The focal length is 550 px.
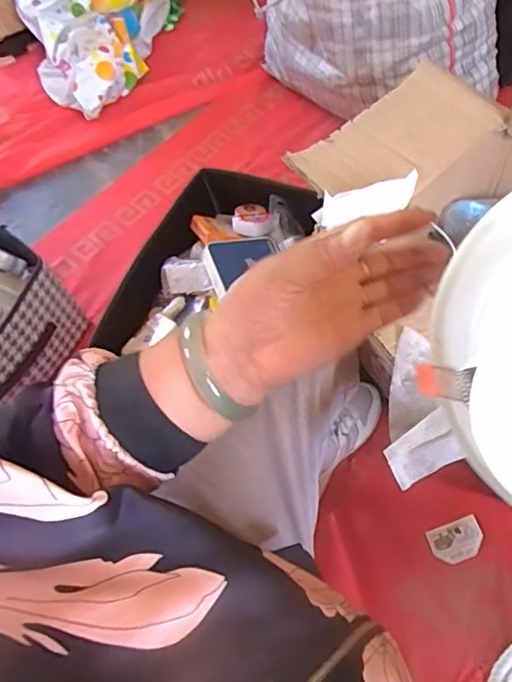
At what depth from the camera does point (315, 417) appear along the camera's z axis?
1.613 feet

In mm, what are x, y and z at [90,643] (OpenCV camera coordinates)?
(-65, 124, 239)

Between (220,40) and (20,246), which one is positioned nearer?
(20,246)

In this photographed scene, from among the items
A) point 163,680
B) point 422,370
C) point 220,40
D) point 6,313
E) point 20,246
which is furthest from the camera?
point 220,40

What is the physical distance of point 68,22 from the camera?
1.48 metres

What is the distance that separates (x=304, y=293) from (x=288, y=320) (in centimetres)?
1.9

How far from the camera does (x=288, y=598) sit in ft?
0.98

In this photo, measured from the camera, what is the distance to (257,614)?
0.931 ft

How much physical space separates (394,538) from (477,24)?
3.130 ft

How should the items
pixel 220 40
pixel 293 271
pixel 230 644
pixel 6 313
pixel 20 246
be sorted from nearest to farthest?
pixel 230 644 → pixel 293 271 → pixel 6 313 → pixel 20 246 → pixel 220 40

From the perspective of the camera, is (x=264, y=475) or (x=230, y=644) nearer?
(x=230, y=644)

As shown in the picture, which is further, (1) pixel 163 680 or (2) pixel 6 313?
(2) pixel 6 313

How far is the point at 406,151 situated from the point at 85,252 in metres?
0.76

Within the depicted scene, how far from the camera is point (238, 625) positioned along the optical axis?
0.905ft

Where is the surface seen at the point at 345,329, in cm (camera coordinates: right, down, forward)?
(6.1, -0.8, 34.6)

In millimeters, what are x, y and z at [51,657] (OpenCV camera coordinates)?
(-76, 121, 224)

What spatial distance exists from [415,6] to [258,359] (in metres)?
0.87

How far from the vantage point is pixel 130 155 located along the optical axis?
4.328 ft

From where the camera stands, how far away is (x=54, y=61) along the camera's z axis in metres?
1.53

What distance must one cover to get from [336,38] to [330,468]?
0.77 m

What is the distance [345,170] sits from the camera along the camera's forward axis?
0.69 m

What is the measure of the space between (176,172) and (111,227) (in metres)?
0.21

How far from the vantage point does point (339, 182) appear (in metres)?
0.68
